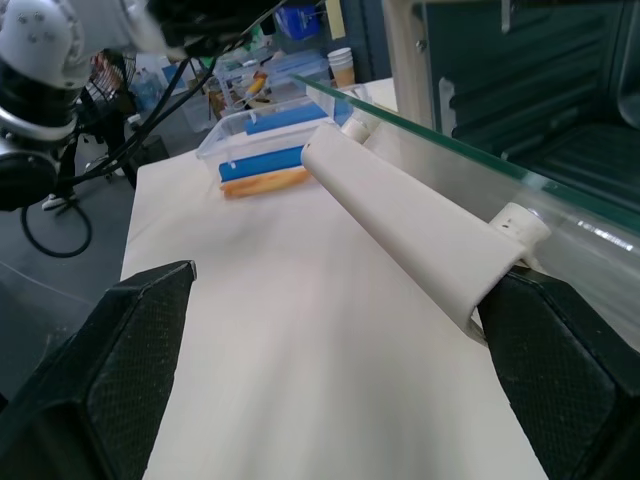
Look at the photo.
Next: depth of the spot at (x=548, y=75) minus depth of the spot at (x=323, y=179). Answer in a sentence.

How much farther the spot at (x=548, y=75) is than the spot at (x=323, y=179) from the camera: 139 mm.

Does the gap between the lens and the spot at (x=381, y=210) exceed 70 mm?

yes

Distance from the spot at (x=193, y=210) to the spot at (x=289, y=267)? Answer in a sentence.

The actual distance between the spot at (x=289, y=267) and the spot at (x=193, y=210) is close to 199 mm.

Depth reading at the spot at (x=193, y=210)? Answer in a sentence.

The z-distance from the camera to the spot at (x=193, y=210) is 481 mm.

How far away does the spot at (x=442, y=131) sit from the point where this was shot? Answer in a sentence.

Seen from the camera, the spot at (x=442, y=131) lies at a depth of 281 mm.

Can you tell how far the spot at (x=601, y=161) is from the camera? Answer in a sentence.

The distance from the camera to the spot at (x=601, y=161) is 286 mm.

